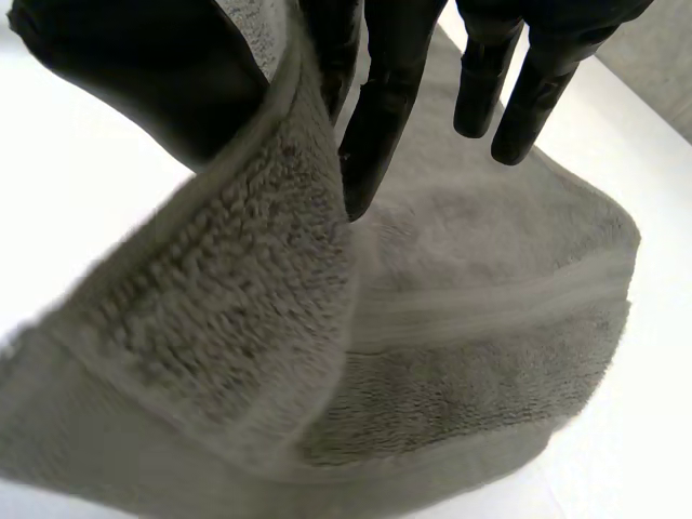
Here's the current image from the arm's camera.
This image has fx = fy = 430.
### What depth would a depth sensor at the camera report for the spot at column 570, row 132? In inches, please.
20.3 inches

### depth from camera for the spot at column 603, row 447
In inches, please.
11.4 inches

### Determine whether the spot at column 567, row 469 is located at a distance greater than 4 inches from the camera.
yep

